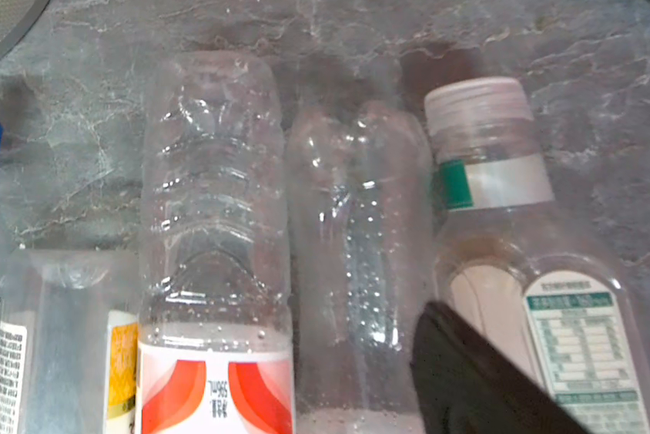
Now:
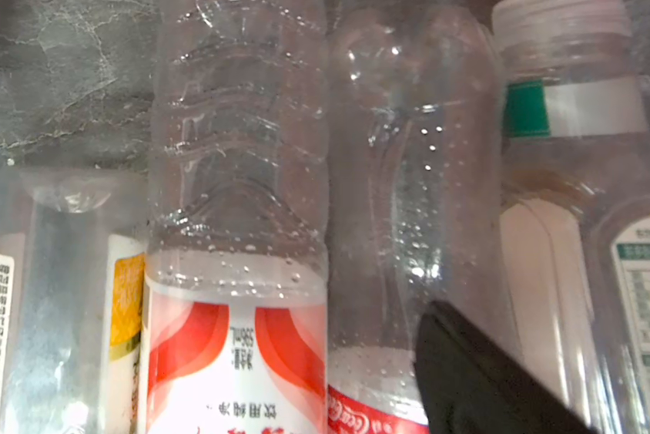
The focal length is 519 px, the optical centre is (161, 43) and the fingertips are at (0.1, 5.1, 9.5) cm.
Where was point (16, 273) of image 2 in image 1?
[28, 341]
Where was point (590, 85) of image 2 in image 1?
[507, 162]
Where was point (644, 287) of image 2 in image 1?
[551, 334]
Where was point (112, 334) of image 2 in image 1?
[110, 394]
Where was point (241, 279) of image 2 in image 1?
[215, 337]
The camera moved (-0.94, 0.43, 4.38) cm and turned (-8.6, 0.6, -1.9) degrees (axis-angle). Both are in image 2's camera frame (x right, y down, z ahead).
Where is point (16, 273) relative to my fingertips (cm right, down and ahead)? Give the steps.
In image 1: (28, 341)
Lens distortion: small, but non-square pixels can throw off triangulation
Estimated depth ≈ 17.0 cm
Right of the camera ≈ -4.7 cm
Down from the camera ≈ 7.0 cm
From the fingertips = (right, down, depth) - fingertips = (-4.7, 7.0, 17.0) - (0.1, 5.1, 9.5) = (-4.8, 1.9, 7.5) cm
Between the fingers? no
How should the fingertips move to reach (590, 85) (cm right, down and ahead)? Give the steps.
In image 1: (507, 162)
Lens distortion: small
Corrected for the turn = (507, 162) rotated by (8.6, -0.6, 1.9) degrees = (488, 93)
Disparity in x = 488 - 590 = -102 px
Pixels from centre = 488 - 161 = 327 px
Depth = (focal length × move right - pixels from centre × move ahead) / disparity = (519 × (-0.94) - 327 × 4.38) / (-102) = (-487.86 - 1432.26) / (-102) = -1920.12 / (-102) = 18.8 cm
Right of the camera = (x - centre x) × depth / focal length = (590 - 161) × 18.8 / 519 = 15.5 cm
Down from the camera = (y - centre y) × depth / focal length = (85 - 43) × 18.8 / 519 = 1.5 cm
From the fingertips = (right, down, depth) - fingertips = (15.5, 1.5, 18.8) - (0.1, 5.1, 9.5) = (15.4, -3.6, 9.3) cm
Between the fingers? no
